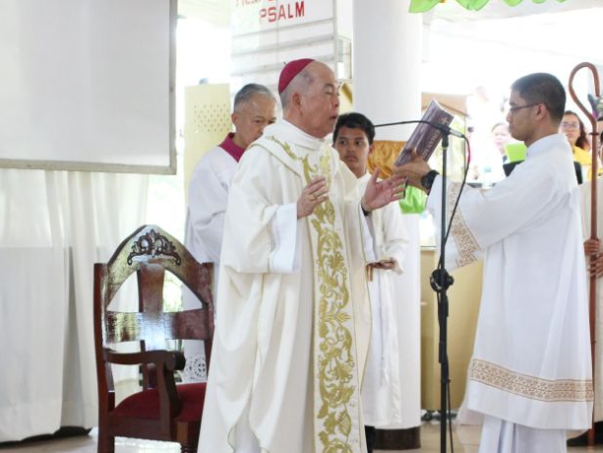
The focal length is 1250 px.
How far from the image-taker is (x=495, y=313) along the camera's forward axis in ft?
16.0

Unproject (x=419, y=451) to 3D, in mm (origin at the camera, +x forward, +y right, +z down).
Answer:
(7050, 668, 1272)

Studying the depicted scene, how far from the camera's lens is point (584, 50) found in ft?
47.6

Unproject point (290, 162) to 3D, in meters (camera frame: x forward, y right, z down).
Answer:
(4.95, -0.04, -0.25)

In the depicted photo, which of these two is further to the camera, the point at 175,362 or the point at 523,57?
the point at 523,57

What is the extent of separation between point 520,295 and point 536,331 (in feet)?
0.49

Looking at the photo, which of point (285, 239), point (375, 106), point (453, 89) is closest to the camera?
point (285, 239)

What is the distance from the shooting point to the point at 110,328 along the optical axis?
5.35 metres

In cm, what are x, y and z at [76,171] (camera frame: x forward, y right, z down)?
(766, -136, -33)

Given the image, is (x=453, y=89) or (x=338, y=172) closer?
(x=338, y=172)

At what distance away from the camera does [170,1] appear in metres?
7.97

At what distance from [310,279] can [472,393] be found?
2.57 feet

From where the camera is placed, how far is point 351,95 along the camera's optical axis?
825 centimetres

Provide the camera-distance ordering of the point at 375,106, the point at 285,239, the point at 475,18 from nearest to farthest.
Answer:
the point at 285,239, the point at 375,106, the point at 475,18

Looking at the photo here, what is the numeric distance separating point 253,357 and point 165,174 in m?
3.40

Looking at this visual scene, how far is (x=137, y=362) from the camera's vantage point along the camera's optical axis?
16.9 feet

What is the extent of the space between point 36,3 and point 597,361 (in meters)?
3.87

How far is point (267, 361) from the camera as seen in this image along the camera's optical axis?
4781 millimetres

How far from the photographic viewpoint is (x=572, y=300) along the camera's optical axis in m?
4.81

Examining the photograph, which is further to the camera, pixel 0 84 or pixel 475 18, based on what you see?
pixel 475 18

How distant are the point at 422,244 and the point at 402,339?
1.63 metres

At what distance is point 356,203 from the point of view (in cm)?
510

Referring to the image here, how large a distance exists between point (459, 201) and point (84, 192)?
3.46 m
